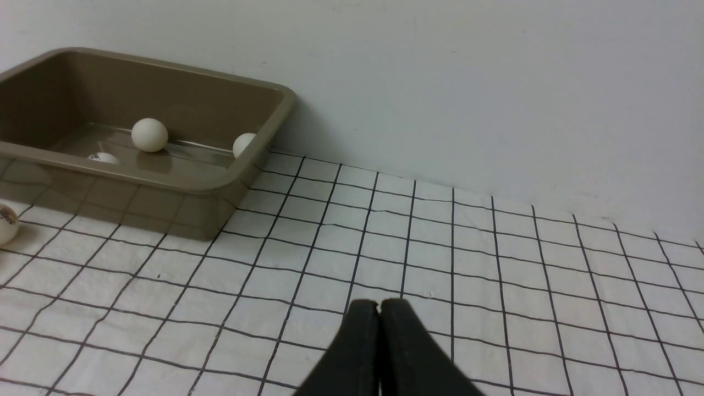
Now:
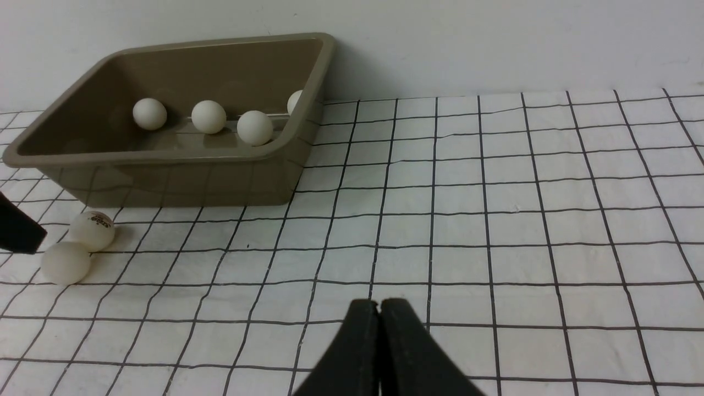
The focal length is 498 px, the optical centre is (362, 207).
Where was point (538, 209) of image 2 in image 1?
[448, 299]
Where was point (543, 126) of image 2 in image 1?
[466, 223]
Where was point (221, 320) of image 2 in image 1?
[113, 349]
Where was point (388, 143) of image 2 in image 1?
[323, 204]
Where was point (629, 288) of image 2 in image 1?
[515, 392]
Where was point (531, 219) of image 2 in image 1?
[440, 307]
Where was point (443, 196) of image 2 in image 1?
[365, 267]
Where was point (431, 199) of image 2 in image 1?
[354, 268]
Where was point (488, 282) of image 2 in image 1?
hidden
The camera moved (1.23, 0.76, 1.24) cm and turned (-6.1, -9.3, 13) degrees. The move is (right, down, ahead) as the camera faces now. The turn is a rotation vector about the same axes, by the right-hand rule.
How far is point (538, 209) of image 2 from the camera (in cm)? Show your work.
In image 1: (448, 299)
Lens distortion: small
With the camera's turn undone = (448, 299) rotated by (6.1, 9.3, -13) degrees = (546, 217)
Parallax in x = 546 − 538 = 8 px, too small to triangulate
Estimated depth ≈ 44.3 cm
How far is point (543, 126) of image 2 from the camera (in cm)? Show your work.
In image 1: (466, 223)
Lens distortion: small
With the camera's turn undone = (466, 223) rotated by (6.1, 9.3, -13) degrees = (549, 135)
Parallax in y = 135 − 126 = 9 px, too small to triangulate
Estimated depth ≈ 52.9 cm
